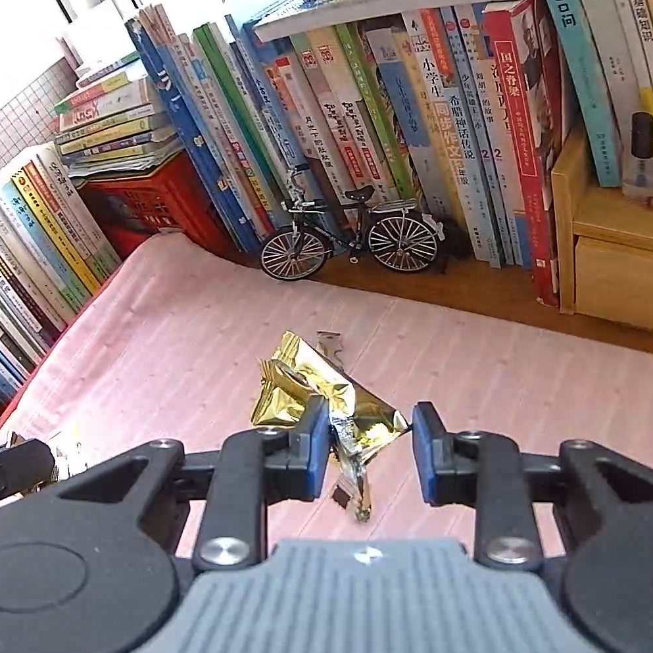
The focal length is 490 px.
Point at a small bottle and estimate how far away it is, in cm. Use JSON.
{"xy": [640, 165], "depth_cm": 28.8}
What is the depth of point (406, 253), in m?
0.443
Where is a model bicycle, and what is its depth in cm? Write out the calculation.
Position in the image: (402, 236)
Edge pixels: (267, 237), (441, 224)
Span in pixels = √((441 - 267)² + (237 - 224)²) = 174 px
True span ≈ 16.3 cm
Depth = focal length · true span / span in pixels = 490 · 16.3 / 174 = 45.9 cm
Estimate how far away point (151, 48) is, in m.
0.363
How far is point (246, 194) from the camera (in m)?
0.481
